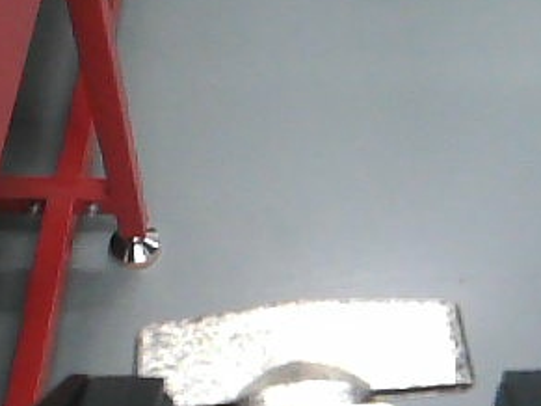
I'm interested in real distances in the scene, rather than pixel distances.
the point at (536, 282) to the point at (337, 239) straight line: 0.32 m
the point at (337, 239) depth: 1.48 m
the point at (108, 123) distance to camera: 1.27 m
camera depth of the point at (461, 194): 1.52 m
